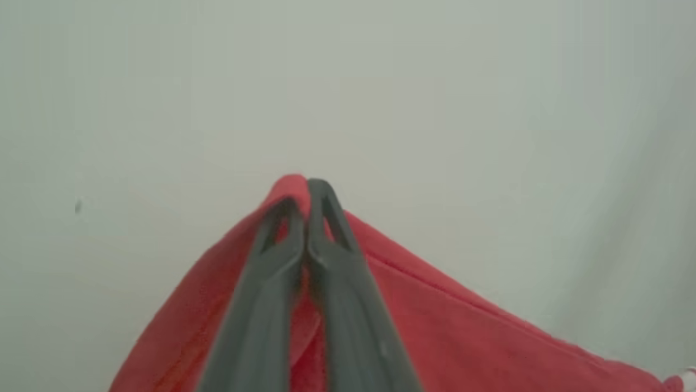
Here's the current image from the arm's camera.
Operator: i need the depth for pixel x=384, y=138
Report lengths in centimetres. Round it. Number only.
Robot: 43
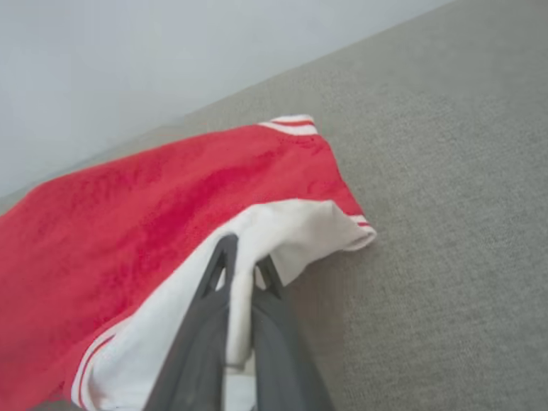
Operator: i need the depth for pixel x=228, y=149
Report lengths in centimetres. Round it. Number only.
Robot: 20
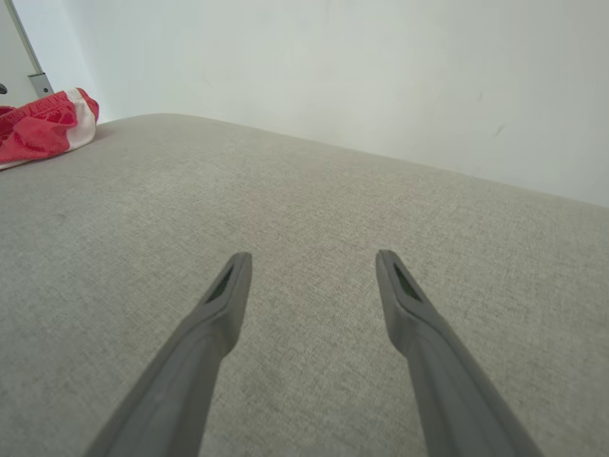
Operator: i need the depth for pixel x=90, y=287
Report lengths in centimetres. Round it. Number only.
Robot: 16
